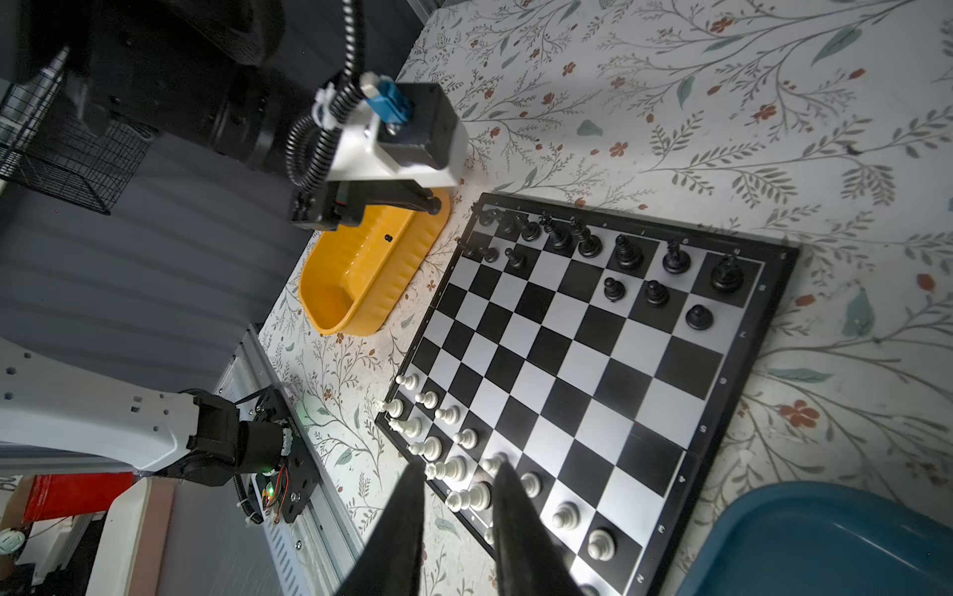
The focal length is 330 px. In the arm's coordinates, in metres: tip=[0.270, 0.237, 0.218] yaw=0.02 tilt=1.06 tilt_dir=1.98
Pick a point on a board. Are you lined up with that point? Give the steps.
Board: pixel (587, 386)
Where the gripper would land if lowered vertically: (609, 474)
Offset right in the image ≈ -0.005 m
Offset up in the image ≈ 0.058 m
Image right, in the arm's axes = (cos(yaw), sin(yaw)) = (cos(0.02), sin(0.02)) = (1.000, 0.020)
Image up, in the arm's axes = (-sin(yaw), cos(yaw)) = (-0.020, 1.000)
Move = offset right * image right + offset up * image up = -0.005 * (1.000, 0.020) + 0.058 * (-0.020, 1.000) = (-0.006, 0.058) m
New position = tip + move = (0.270, 0.237) + (-0.006, 0.058) = (0.264, 0.295) m
Length of the move = sqrt((-0.006)^2 + 0.058^2) = 0.058 m
Lined up (within 0.02 m)? 0.058 >= 0.02, so no
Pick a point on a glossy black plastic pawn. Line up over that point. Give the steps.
Glossy black plastic pawn: pixel (630, 257)
Where the gripper would land if lowered vertically: (609, 474)
Offset right in the image ≈ 0.048 m
Offset up in the image ≈ 0.144 m
Image right, in the arm's axes = (cos(yaw), sin(yaw)) = (cos(0.02), sin(0.02)) = (1.000, 0.020)
Image up, in the arm's axes = (-sin(yaw), cos(yaw)) = (-0.020, 1.000)
Move = offset right * image right + offset up * image up = 0.048 * (1.000, 0.020) + 0.144 * (-0.020, 1.000) = (0.045, 0.145) m
New position = tip + move = (0.270, 0.237) + (0.045, 0.145) = (0.315, 0.382) m
Length of the move = sqrt(0.045^2 + 0.145^2) = 0.152 m
Lined up to begin with (within 0.02 m)? 0.152 >= 0.02, so no
